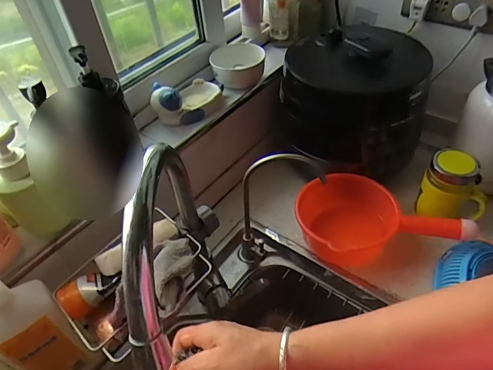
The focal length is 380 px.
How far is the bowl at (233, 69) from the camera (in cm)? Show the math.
Endpoints: (209, 62), (264, 62)
Physical span ≈ 11.2 cm
Span in pixels = 264 - 209 = 55 px
Distance = focal length · physical span / span in pixels = 380 · 11.2 / 55 = 77.4 cm
